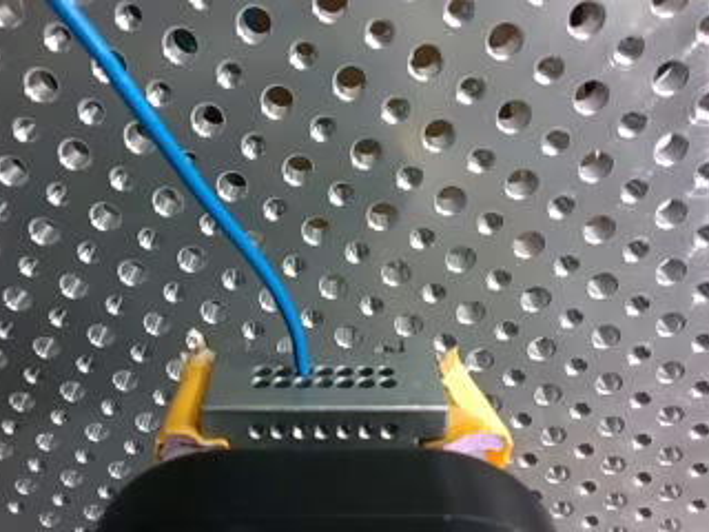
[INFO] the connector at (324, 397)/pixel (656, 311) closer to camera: connector at (324, 397)
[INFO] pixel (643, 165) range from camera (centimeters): 19.3
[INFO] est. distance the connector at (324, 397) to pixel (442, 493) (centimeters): 3.9
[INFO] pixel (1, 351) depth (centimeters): 22.1
